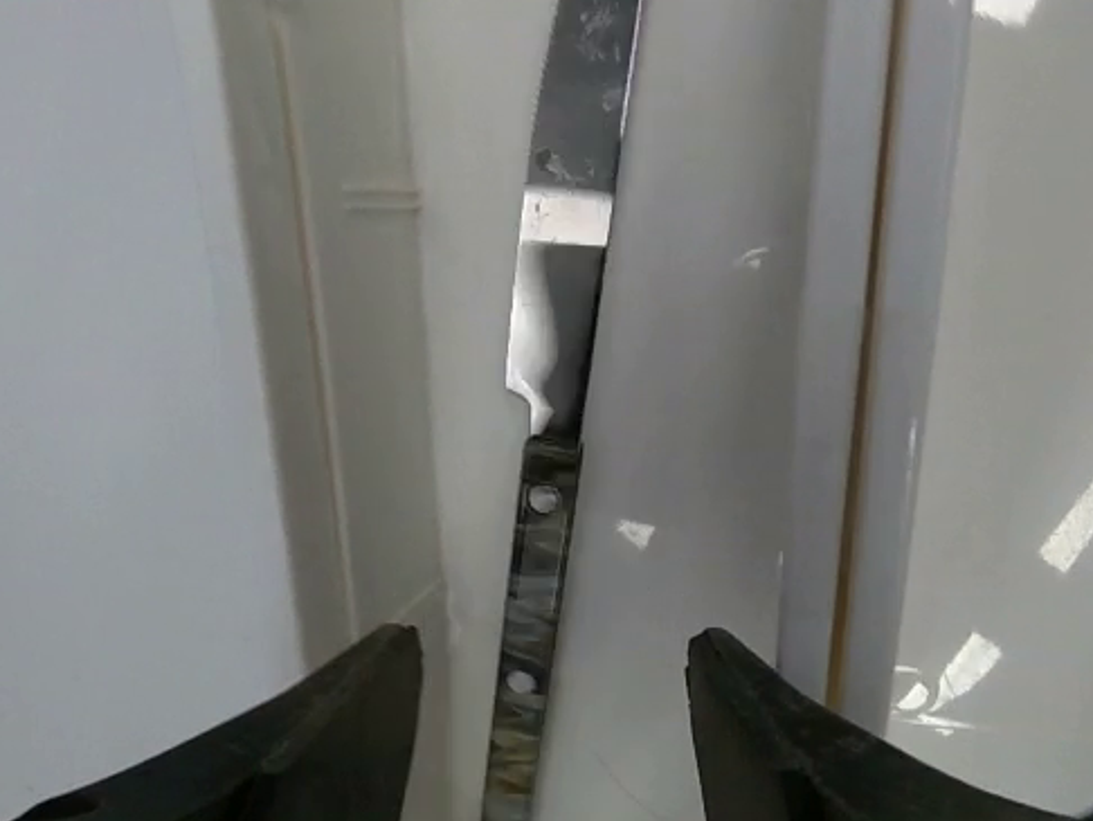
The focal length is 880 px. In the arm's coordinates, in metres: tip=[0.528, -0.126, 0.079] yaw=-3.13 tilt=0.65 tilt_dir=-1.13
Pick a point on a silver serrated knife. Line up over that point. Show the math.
Silver serrated knife: at (579, 129)
Going straight down, the gripper lands at: (622, 545)
Gap right in the image ≈ -0.008 m
Gap up in the image ≈ 0.084 m
Image right, in the arm's axes = (cos(yaw), sin(yaw)) = (cos(-3.13), sin(-3.13)) = (-1.000, -0.012)
Image up, in the arm's axes = (-sin(yaw), cos(yaw)) = (0.012, -1.000)
Move = gap right · image right + gap up · image up = -0.008 · (-1.000, -0.012) + 0.084 · (0.012, -1.000) = (0.009, -0.084) m
Goal = tip + move = (0.528, -0.126) + (0.009, -0.084) = (0.537, -0.210) m
Distance to move = √(0.009² + (-0.084)²) = 0.084 m
Lined up before moving (within 0.02 m)? 0.084 ≥ 0.02, so no
